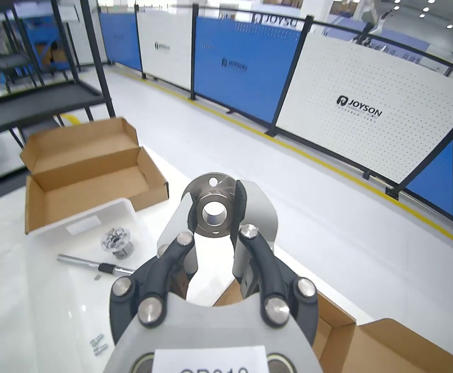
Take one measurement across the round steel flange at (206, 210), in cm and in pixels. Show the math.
True size ≈ 4.9 cm
Edge pixels: (204, 236), (210, 173)
Size in the image = sqrt((210 - 204)^2 + (236 - 173)^2) = 63 px
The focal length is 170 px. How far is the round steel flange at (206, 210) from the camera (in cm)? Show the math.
Depth = focal length * true size / size in the image = 170 * 4.9 / 63 = 13.2 cm
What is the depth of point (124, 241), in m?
0.340
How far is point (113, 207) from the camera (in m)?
0.367
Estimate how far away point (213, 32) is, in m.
1.675
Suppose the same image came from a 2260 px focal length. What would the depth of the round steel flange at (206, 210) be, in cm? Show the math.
Depth = focal length * true size / size in the image = 2260 * 4.9 / 63 = 175.8 cm
